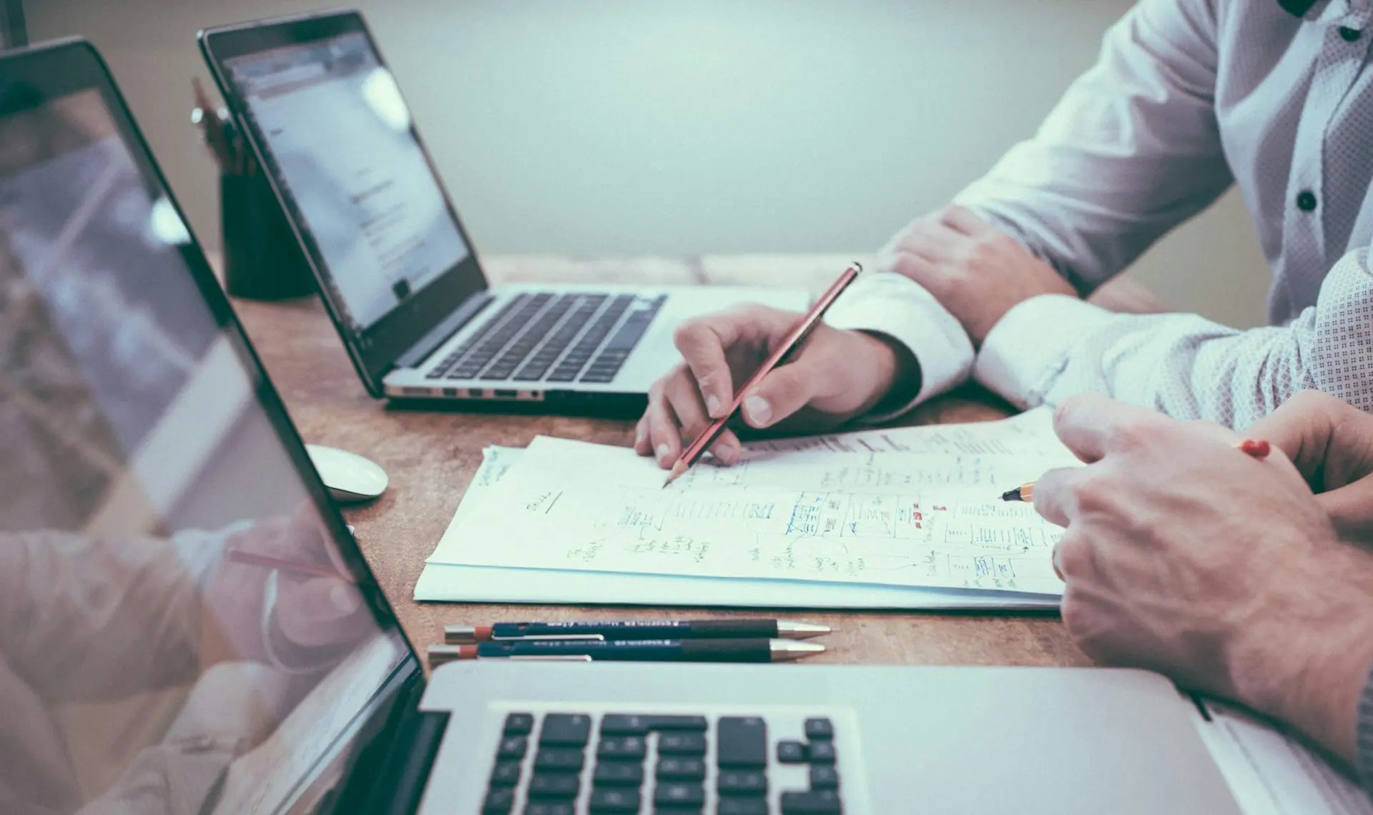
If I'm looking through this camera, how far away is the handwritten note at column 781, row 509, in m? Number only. 0.539
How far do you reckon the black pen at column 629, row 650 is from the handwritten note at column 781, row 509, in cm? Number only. 12.0
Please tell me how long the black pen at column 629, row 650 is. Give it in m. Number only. 0.133
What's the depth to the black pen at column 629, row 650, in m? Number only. 0.443
